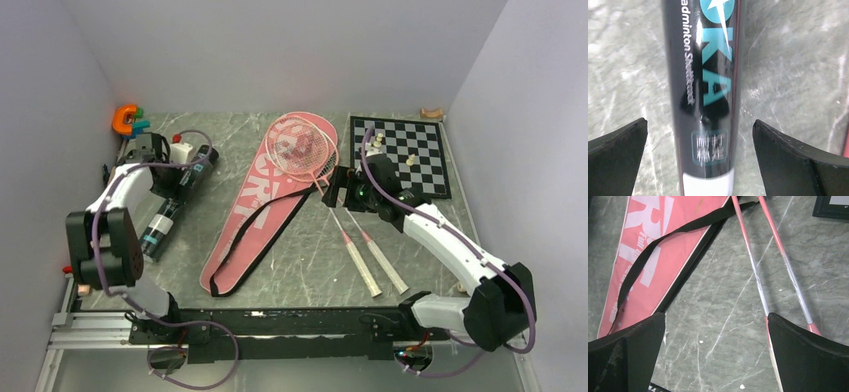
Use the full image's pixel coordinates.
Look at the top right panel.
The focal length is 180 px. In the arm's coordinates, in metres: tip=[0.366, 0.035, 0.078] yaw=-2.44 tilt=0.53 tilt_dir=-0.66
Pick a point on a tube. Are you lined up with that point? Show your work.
Tube: pixel (708, 79)
Where the gripper would land: (700, 121)
Offset right in the picture ≈ 0.008 m
Offset up in the picture ≈ 0.037 m
Picture right, in the arm's axes = (cos(yaw), sin(yaw)) = (cos(-2.44), sin(-2.44)) = (-0.764, -0.645)
Picture up, in the arm's axes = (-sin(yaw), cos(yaw)) = (0.645, -0.764)
Move = offset right * picture right + offset up * picture up = 0.008 * (-0.764, -0.645) + 0.037 * (0.645, -0.764) = (0.018, -0.033) m
Target = tip + move = (0.366, 0.035) + (0.018, -0.033) = (0.384, 0.002) m
Distance to move = sqrt(0.018^2 + (-0.033)^2) = 0.038 m
Lined up (within 0.02 m)? 0.038 >= 0.02, so no
